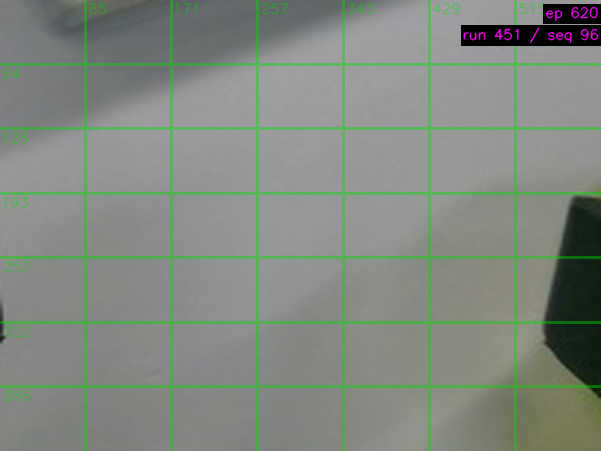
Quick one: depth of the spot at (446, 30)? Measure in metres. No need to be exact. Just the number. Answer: 0.28
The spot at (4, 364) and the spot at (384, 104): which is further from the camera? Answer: spot at (384, 104)
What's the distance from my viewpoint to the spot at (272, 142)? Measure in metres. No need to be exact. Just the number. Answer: 0.22
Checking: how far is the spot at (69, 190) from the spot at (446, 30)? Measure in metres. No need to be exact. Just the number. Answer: 0.17
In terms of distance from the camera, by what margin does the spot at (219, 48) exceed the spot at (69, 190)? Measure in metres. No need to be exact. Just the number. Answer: 0.05
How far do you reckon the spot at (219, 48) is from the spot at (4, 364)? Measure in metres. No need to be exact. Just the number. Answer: 0.14
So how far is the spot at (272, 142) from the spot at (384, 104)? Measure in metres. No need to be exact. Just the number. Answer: 0.05
